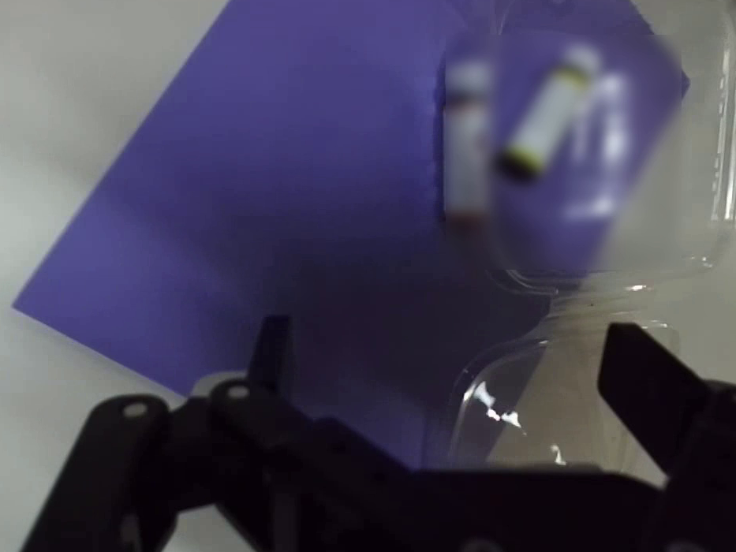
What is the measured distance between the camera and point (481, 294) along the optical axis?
0.34 meters

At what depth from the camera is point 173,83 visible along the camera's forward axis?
0.785 feet

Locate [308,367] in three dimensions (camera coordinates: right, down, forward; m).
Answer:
(-0.030, 0.045, 0.287)

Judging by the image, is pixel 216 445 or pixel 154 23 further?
pixel 154 23

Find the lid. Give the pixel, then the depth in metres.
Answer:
[543,414], 0.372 metres

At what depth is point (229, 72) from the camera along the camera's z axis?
0.25m

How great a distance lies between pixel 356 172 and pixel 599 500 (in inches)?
8.49

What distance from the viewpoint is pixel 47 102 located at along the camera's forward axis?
0.22m

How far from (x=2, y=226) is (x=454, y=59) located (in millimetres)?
225

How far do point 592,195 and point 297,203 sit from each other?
0.20 meters

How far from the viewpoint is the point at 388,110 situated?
0.947 ft

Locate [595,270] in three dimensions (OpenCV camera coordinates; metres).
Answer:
(0.145, -0.004, 0.377)

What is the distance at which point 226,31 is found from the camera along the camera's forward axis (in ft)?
0.81

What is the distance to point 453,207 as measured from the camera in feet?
1.04

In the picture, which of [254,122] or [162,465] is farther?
[254,122]

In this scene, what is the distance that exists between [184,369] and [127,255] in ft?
0.18

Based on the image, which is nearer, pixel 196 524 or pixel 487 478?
pixel 487 478

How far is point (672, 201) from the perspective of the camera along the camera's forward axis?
1.320 ft
